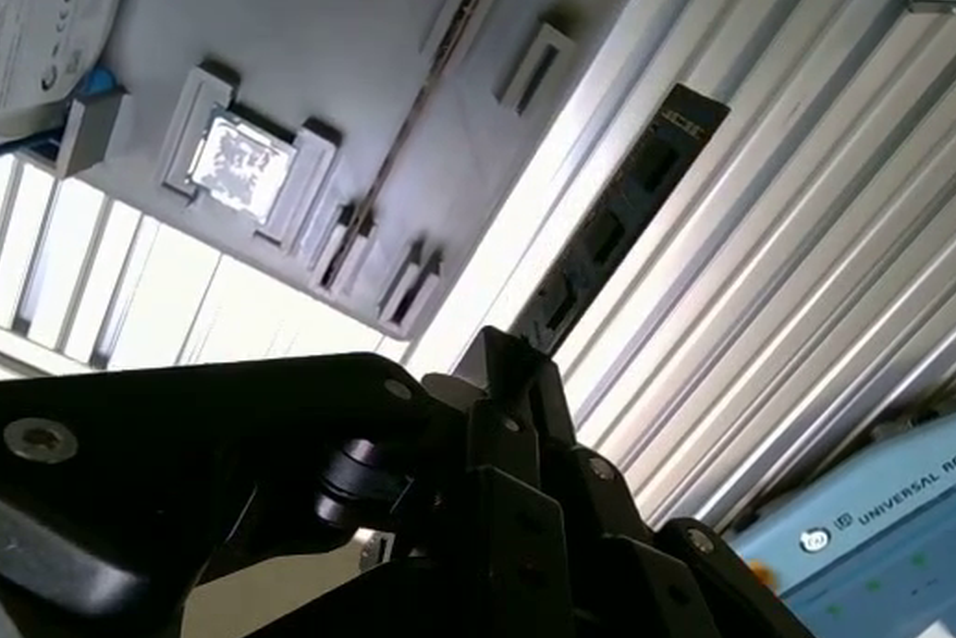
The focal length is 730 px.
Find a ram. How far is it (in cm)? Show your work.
Pixel: (625, 206)
Edges: (531, 341), (703, 96)
Apparent span = √((703 − 531)² + (341 − 96)²) = 299 px
Physical span ≈ 5.7 cm
Distance = focal length × physical span ÷ apparent span = 730 × 5.7 ÷ 299 = 13.9 cm
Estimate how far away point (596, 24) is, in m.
0.30
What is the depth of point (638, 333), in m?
0.37
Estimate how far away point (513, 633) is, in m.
0.07
